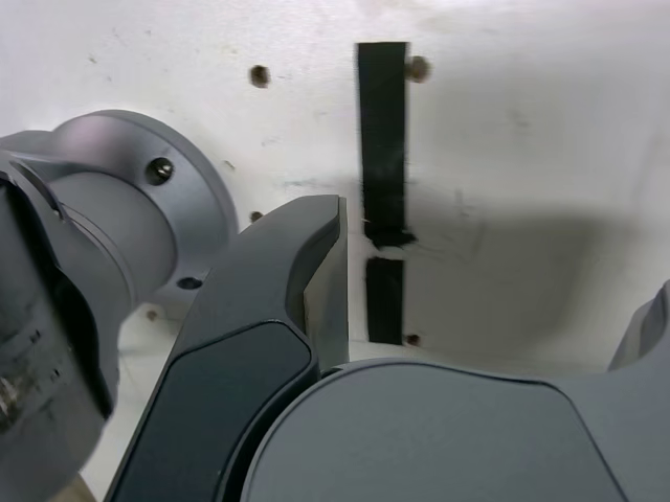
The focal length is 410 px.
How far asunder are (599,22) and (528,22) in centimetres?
2.2

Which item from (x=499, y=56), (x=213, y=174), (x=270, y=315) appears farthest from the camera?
(x=213, y=174)

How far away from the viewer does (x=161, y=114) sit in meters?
0.18

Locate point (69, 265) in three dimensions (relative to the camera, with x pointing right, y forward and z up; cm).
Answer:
(-9.4, 14.6, -0.5)

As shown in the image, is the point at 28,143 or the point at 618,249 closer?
the point at 618,249

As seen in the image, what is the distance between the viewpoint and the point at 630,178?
0.16 m

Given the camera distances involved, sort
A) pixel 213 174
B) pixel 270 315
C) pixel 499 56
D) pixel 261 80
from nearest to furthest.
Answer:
pixel 270 315
pixel 499 56
pixel 261 80
pixel 213 174

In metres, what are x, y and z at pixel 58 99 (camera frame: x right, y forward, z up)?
(-0.130, 0.191, 0.072)

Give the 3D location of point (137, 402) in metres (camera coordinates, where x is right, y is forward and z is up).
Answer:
(-0.146, 0.305, -0.113)

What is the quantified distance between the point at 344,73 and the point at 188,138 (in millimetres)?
78

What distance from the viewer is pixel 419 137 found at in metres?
0.17

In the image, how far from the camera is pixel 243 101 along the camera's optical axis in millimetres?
173

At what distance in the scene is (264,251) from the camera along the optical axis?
0.304 feet

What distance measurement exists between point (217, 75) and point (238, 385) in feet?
0.47

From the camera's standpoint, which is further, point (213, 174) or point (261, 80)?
point (213, 174)

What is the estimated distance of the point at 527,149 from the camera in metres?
0.16

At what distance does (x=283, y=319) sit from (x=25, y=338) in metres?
0.10

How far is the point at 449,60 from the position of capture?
0.488 ft

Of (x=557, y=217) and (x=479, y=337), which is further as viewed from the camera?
(x=479, y=337)

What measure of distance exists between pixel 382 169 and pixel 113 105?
12.7 centimetres

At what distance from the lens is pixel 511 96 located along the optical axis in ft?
0.49

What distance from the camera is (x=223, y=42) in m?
0.16

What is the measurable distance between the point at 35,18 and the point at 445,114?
178 millimetres
